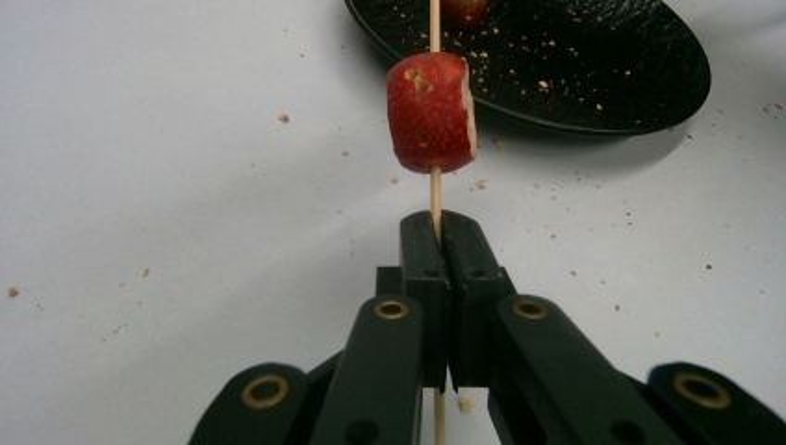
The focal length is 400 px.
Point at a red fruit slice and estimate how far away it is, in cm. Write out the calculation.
Location: (429, 97)
Edge pixels: (425, 54), (435, 165)
Apparent span = sqrt((435 - 425)^2 + (165 - 54)^2) = 111 px
Actual span: about 2.4 cm
Distance = focal length * actual span / apparent span = 400 * 2.4 / 111 = 8.6 cm
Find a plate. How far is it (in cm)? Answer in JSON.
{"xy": [590, 67], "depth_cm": 22.2}
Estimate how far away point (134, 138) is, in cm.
15.7
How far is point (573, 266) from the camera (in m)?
0.155
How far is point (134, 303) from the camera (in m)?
0.121
